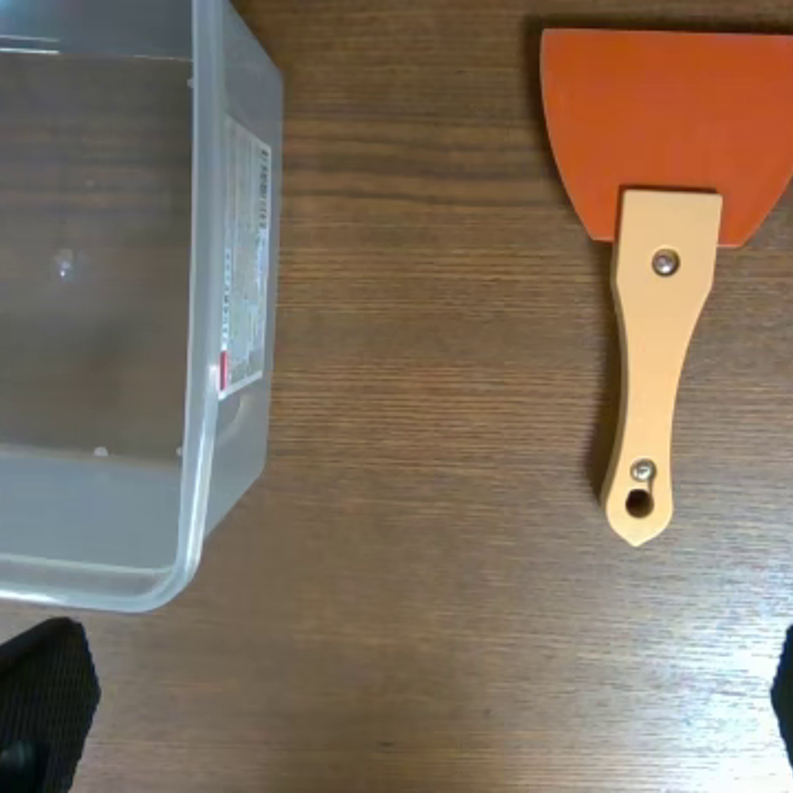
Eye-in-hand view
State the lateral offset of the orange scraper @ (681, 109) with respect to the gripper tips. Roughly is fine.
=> About 9 cm to the right.
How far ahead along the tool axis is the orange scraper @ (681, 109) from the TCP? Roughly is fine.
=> The orange scraper @ (681, 109): 19 cm.
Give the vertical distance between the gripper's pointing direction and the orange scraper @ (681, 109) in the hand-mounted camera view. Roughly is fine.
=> That's 6 cm up, gripper frame.
